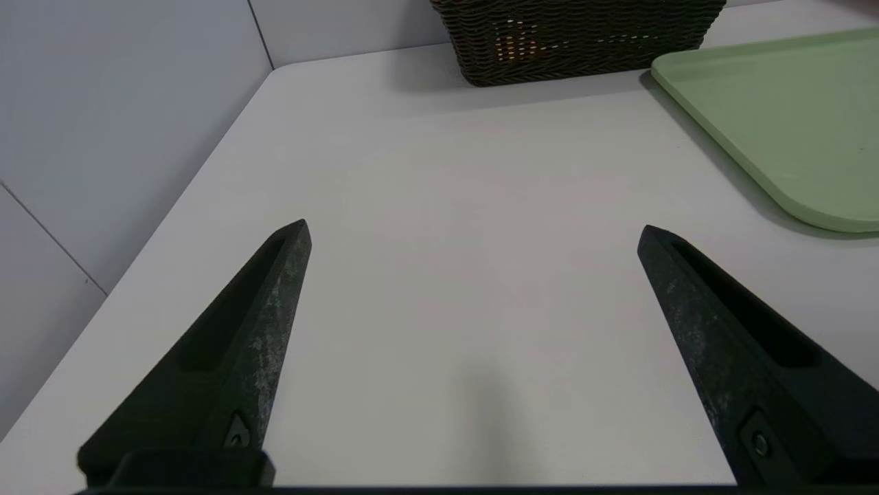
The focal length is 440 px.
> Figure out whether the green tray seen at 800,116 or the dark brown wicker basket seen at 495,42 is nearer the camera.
the green tray
